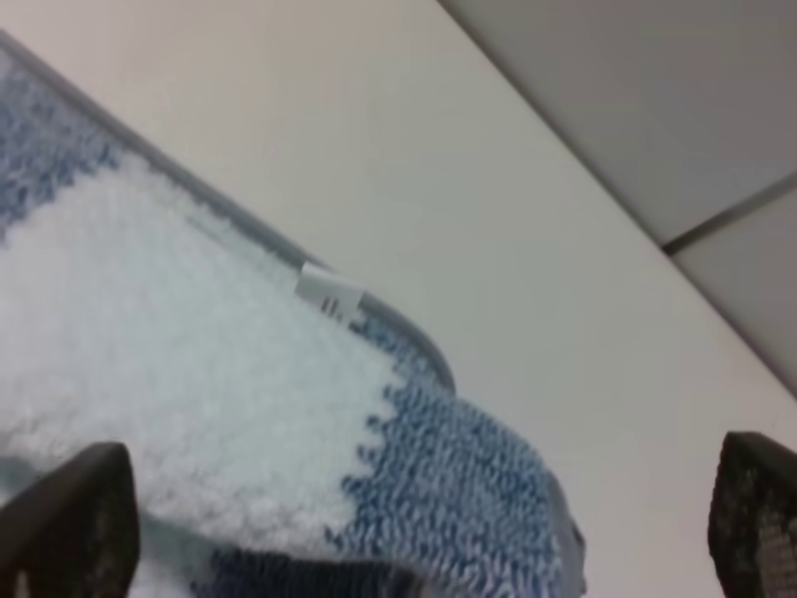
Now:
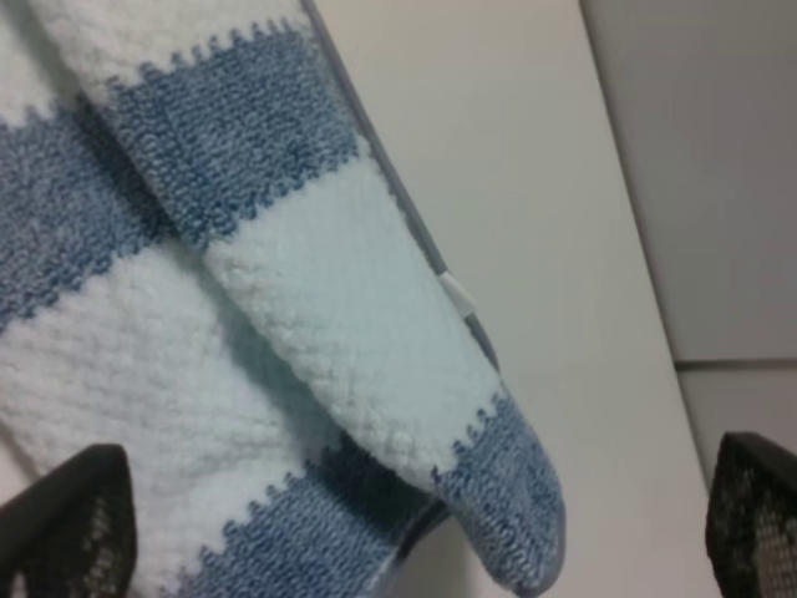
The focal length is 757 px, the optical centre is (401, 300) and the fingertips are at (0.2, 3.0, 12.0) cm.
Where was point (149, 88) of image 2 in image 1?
out of view
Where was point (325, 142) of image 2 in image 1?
[21, 171]
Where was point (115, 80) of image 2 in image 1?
out of view
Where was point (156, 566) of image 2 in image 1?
out of view
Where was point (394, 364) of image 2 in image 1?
[213, 412]
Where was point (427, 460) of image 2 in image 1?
[312, 522]
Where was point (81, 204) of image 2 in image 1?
out of view
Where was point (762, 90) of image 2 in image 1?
out of view
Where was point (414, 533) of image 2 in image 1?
out of view
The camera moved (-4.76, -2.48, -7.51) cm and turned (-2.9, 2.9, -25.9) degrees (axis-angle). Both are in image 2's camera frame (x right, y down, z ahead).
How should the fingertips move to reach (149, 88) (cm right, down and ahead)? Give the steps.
Same point in image 1: out of view, so can't triangulate
Depth: about 20.7 cm
Right of the camera = (x - centre x) * depth / focal length = (149 - 401) * 20.7 / 757 = -6.9 cm
Down from the camera = (y - centre y) * depth / focal length = (88 - 300) * 20.7 / 757 = -5.8 cm
Offset = (right, down, depth) - fingertips = (-6.9, -5.8, 20.7) - (0.2, 3.0, 12.0) = (-7.1, -8.8, 8.7) cm
Would the fingertips close on that exact spot? no
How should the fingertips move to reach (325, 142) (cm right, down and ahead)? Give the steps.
Same point in image 1: (21, 171)
Lens distortion: small
With the camera's turn undone = (21, 171) rotated by (2.9, -2.9, 25.9) degrees = (75, -40)
Shift in x = 75 - 325 = -250 px
Pixels from centre = 75 - 401 = -326 px
Depth = (focal length * move right - pixels from centre * move ahead) / shift = (757 * (-4.76) - (-326) * (-7.51)) / (-250) = (-3603.32 - 2448.26) / (-250) = -6051.58 / (-250) = 24.2 cm
Right of the camera = (x - centre x) * depth / focal length = (325 - 401) * 24.2 / 757 = -2.4 cm
Down from the camera = (y - centre y) * depth / focal length = (142 - 300) * 24.2 / 757 = -5.1 cm
Offset = (right, down, depth) - fingertips = (-2.4, -5.1, 24.2) - (0.2, 3.0, 12.0) = (-2.6, -8.1, 12.2) cm
Would the fingertips close on that exact spot? no
